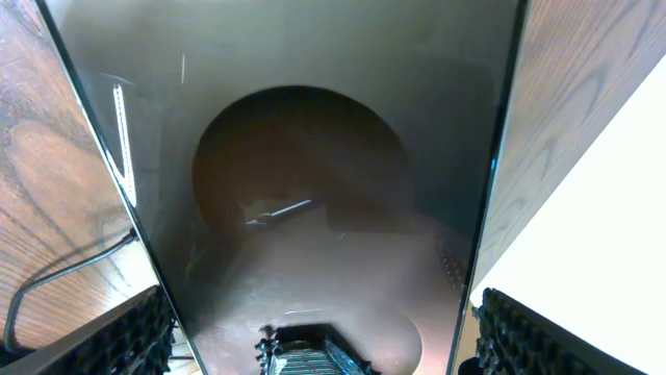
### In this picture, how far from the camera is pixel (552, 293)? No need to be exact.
0.68m.

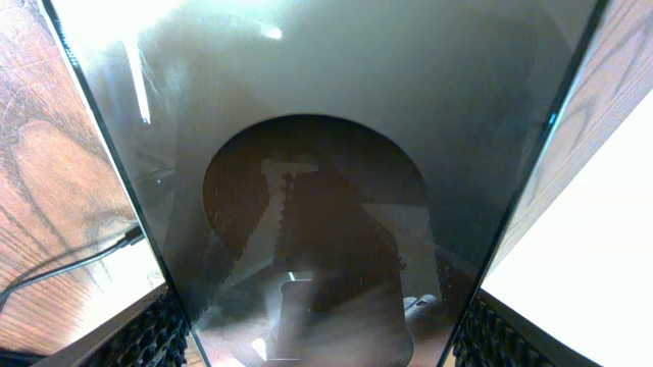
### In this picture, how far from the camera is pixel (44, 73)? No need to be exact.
0.16m.

